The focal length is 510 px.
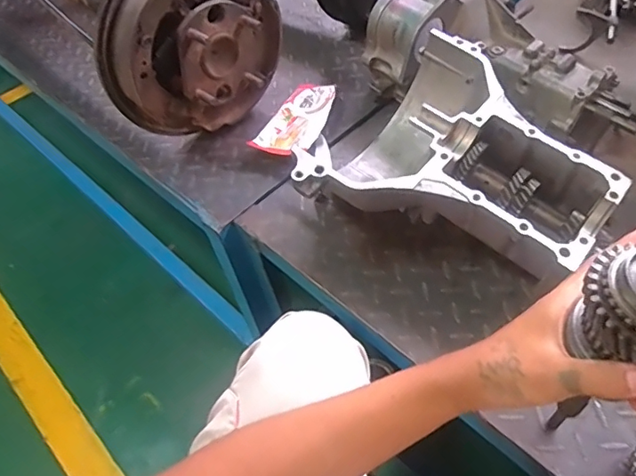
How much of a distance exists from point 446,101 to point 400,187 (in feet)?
0.67

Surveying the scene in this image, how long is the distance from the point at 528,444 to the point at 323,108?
1.690ft

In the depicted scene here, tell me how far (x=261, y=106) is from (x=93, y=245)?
1230 mm

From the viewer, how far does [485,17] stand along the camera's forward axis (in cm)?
70.1

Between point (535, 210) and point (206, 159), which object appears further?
point (206, 159)

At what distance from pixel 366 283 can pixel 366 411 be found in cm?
19.9

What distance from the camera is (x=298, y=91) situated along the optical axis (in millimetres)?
805

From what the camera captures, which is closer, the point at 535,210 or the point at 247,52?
the point at 535,210

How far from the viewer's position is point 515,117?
55.5cm

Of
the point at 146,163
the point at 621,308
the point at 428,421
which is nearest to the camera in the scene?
the point at 621,308

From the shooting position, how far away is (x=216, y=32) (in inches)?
25.66

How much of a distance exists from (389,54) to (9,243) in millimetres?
1782

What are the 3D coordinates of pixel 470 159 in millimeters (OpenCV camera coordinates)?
(172, -89, 560)

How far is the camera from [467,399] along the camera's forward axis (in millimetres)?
381

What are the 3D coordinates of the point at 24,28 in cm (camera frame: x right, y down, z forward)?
(-67.5, -48.4, 117.1)

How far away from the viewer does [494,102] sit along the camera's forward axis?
567 millimetres

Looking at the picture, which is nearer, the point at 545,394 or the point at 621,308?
the point at 621,308

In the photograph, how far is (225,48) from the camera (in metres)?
0.68

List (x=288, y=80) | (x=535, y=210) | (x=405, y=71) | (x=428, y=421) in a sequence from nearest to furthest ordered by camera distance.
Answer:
(x=428, y=421)
(x=535, y=210)
(x=405, y=71)
(x=288, y=80)

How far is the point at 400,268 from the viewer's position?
0.59m

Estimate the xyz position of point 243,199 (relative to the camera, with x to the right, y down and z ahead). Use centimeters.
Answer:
(-9.9, -5.3, 68.8)

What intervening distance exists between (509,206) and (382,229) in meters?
0.16

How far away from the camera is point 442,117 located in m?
0.56
